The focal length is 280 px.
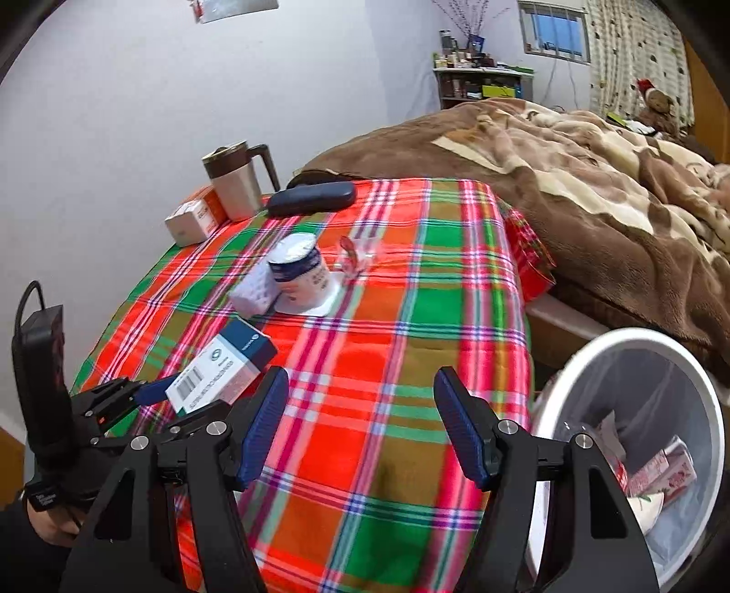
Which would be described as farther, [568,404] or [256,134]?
[256,134]

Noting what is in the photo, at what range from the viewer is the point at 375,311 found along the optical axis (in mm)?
251

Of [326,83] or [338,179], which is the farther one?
[326,83]

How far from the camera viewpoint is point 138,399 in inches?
6.56

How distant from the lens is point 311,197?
0.408m

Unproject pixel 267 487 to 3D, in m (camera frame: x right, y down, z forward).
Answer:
(-0.064, 0.130, 0.158)

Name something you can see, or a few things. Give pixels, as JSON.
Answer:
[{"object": "white bin", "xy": [639, 347]}]

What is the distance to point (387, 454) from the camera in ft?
0.537

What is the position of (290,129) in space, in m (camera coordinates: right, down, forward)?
(-0.309, -0.799, 1.097)

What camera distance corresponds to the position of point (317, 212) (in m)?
0.414

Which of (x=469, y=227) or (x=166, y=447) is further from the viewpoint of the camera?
(x=469, y=227)

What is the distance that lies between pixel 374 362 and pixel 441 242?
0.531 ft

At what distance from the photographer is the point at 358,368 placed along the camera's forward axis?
214 millimetres

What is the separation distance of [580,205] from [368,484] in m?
0.585

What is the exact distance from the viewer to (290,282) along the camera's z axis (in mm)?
245

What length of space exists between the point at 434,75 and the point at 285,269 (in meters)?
2.337

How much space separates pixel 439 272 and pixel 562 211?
0.310m

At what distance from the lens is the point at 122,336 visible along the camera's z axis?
0.313 meters
